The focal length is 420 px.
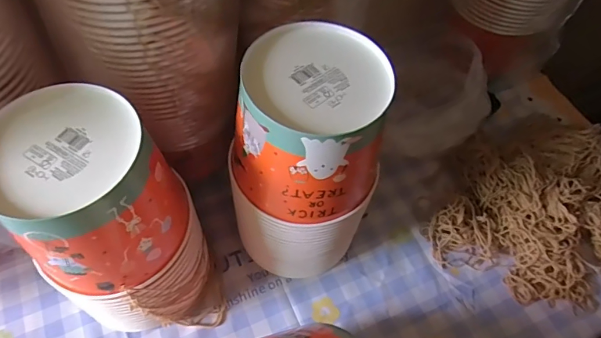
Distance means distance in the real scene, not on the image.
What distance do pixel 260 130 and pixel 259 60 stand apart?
0.067 m

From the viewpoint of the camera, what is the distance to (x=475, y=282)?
590 mm

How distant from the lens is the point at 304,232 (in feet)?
1.480

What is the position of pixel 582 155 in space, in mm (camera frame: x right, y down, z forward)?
(423, -20, 645)

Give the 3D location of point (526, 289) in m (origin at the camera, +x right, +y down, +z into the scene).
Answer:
(0.310, 0.165, 0.584)

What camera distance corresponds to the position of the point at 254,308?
551mm

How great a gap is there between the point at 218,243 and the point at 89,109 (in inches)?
11.32

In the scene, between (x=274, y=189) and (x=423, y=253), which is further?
(x=423, y=253)

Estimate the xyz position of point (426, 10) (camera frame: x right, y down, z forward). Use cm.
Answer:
(20.5, -25.9, 70.1)

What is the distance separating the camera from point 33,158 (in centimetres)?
33.6

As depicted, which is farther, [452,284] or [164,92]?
[452,284]

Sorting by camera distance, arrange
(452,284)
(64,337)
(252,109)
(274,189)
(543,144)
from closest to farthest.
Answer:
(252,109) → (274,189) → (64,337) → (452,284) → (543,144)

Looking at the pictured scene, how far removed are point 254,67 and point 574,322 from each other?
54.6 cm

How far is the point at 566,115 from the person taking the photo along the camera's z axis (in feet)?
2.537

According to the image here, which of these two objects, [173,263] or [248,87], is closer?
[248,87]

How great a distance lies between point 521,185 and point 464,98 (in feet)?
0.482

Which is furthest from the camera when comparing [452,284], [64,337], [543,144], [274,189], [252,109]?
[543,144]

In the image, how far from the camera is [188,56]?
403 mm

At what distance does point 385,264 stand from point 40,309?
18.10 inches

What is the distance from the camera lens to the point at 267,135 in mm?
347

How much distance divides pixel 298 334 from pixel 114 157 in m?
0.239

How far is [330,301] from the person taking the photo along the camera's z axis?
55.9 centimetres

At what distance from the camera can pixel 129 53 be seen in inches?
15.01
